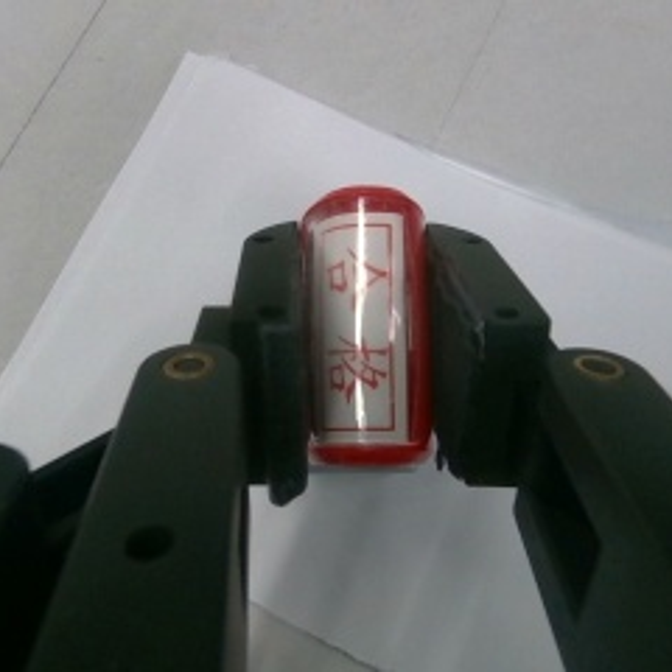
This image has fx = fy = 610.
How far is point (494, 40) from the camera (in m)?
0.148
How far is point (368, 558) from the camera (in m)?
0.123
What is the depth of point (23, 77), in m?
0.149
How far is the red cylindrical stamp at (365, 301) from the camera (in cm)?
10.7
